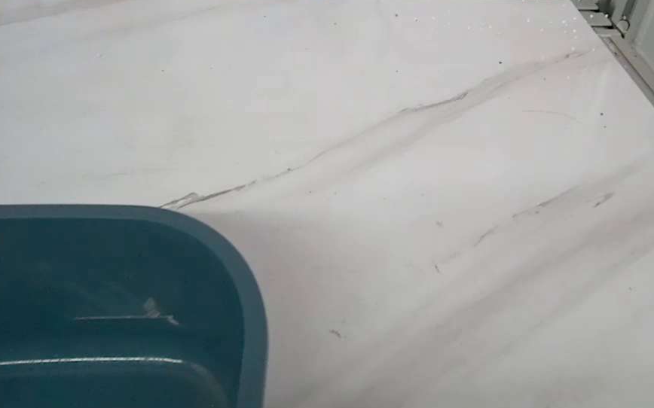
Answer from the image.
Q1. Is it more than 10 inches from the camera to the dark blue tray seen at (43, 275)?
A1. no

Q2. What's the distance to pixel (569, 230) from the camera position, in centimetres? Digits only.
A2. 24.2

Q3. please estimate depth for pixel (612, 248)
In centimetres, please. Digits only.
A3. 23.4

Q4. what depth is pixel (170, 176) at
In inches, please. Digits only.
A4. 10.9

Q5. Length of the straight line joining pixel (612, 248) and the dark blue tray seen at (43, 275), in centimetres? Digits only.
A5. 23.8

